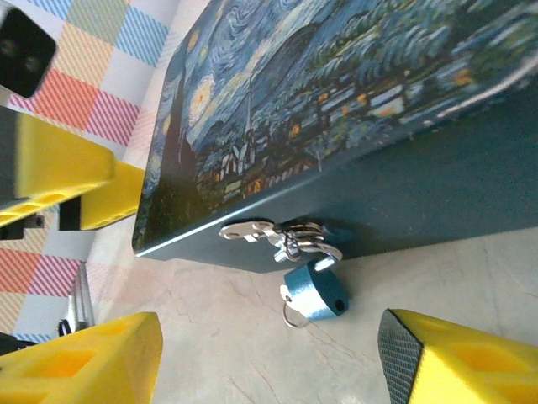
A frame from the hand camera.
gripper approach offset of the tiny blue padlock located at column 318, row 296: 0.033 m
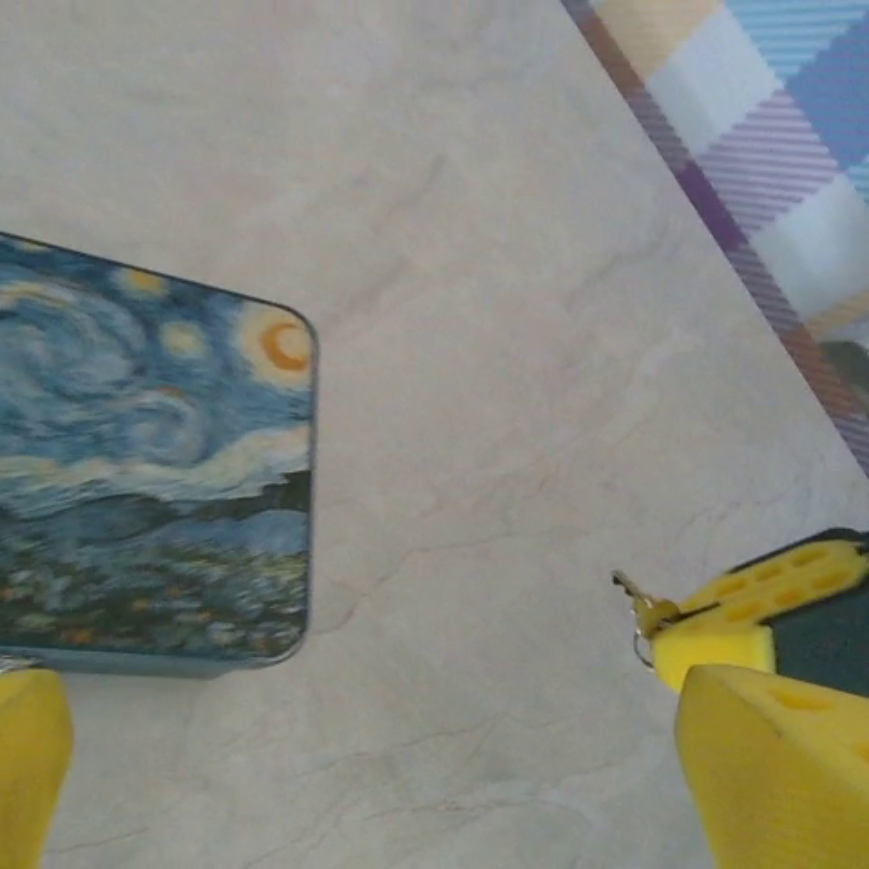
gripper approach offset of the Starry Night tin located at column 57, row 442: 0.121 m
